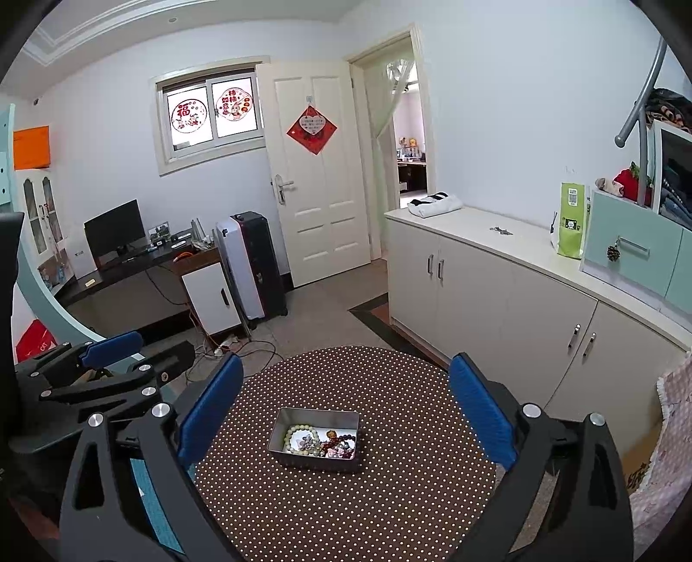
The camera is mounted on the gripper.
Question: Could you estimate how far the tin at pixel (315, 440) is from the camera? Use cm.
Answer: 41.5 cm.

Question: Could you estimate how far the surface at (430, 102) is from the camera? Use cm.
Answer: 133.9 cm.

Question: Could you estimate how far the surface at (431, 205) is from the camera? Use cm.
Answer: 130.1 cm.

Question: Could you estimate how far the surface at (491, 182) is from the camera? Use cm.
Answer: 121.8 cm.

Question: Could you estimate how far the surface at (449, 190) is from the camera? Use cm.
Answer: 151.6 cm.

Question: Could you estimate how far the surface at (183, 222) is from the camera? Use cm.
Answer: 180.4 cm.

